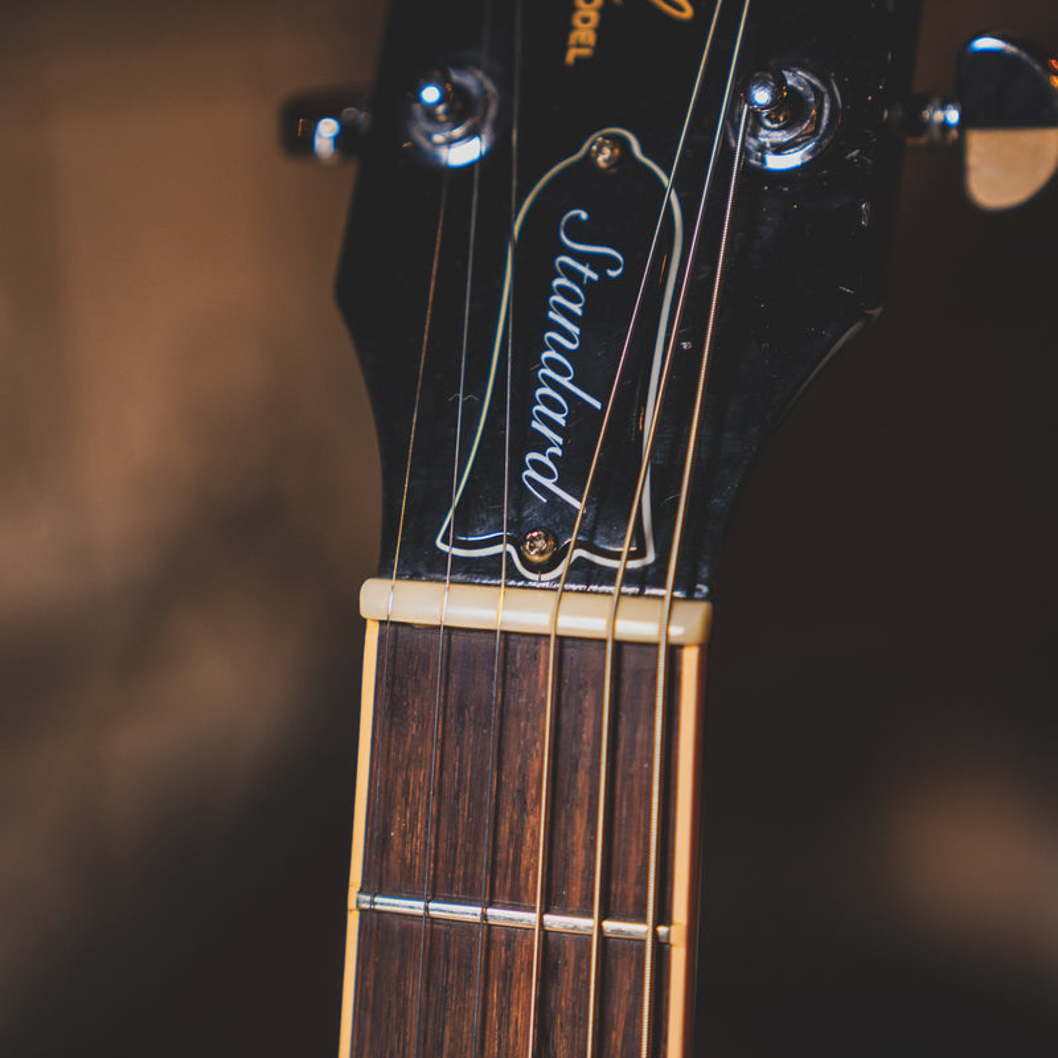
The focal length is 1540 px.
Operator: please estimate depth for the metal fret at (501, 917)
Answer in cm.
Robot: Around 19.5 cm
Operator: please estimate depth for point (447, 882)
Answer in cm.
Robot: Around 19.9 cm
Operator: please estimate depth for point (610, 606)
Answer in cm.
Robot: Around 19.2 cm
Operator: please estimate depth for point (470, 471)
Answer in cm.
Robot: Around 20.5 cm
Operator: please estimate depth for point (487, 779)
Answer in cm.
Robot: Around 19.7 cm
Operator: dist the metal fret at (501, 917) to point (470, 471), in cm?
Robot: Around 5.8 cm
